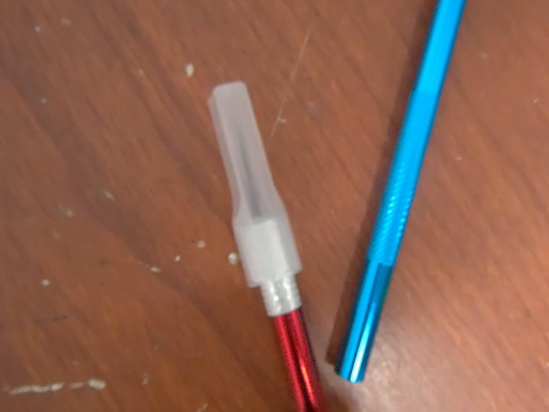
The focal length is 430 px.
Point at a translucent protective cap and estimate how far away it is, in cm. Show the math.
Location: (260, 216)
Endpoints: (226, 84), (276, 282)
Apparent span = sqrt((276 - 226)^2 + (282 - 84)^2) = 204 px
True span: about 4.4 cm
Distance from the camera = focal length * true span / apparent span = 430 * 4.4 / 204 = 9.3 cm
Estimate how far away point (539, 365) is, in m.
0.124
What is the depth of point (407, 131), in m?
0.109
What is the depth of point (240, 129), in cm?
10.1
